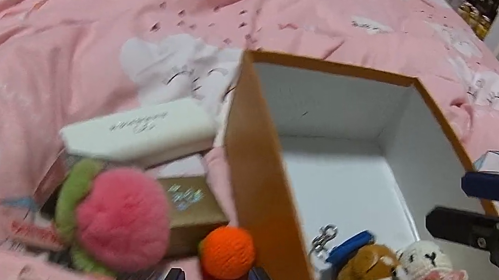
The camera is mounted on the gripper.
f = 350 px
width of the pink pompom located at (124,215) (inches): 2.7
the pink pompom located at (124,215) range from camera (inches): 9.5
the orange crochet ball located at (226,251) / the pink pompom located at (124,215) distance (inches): 3.2
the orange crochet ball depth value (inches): 10.5
